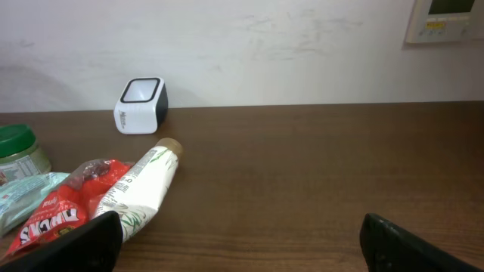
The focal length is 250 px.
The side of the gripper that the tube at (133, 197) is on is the left.
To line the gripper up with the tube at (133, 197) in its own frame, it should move 0.13 m to the left and 0.12 m down.
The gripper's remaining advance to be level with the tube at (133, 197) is 0.16 m.
